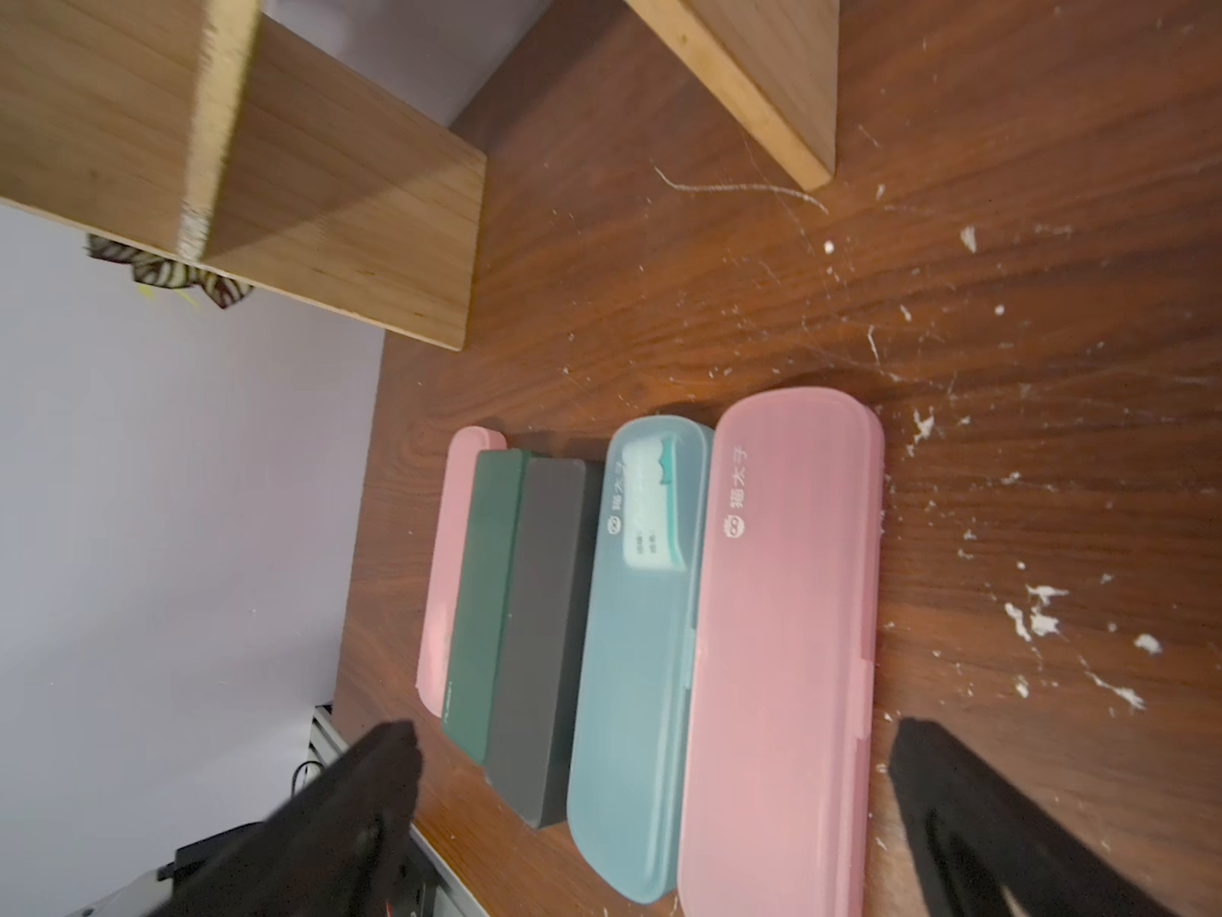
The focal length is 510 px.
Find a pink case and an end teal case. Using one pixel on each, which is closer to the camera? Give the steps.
Pink case: pixel (775, 800), depth ≈ 19.9 cm
End teal case: pixel (628, 756), depth ≈ 26.0 cm
Comparison: 19.9 < 26.0
Answer: pink case
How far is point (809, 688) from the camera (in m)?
0.196
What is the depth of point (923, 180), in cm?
21.0
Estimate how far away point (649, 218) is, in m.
0.337
